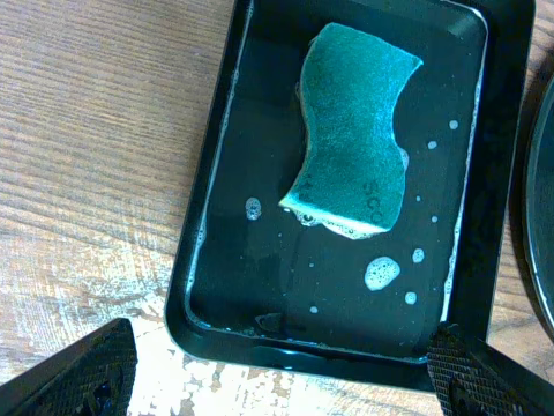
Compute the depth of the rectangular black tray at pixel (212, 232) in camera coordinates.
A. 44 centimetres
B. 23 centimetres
B.
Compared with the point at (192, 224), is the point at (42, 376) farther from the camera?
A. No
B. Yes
A.
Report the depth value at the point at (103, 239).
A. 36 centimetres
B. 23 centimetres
B.
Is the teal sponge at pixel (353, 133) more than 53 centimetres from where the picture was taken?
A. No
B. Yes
A.
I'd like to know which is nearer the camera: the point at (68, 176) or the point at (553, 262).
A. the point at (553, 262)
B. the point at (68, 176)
B.
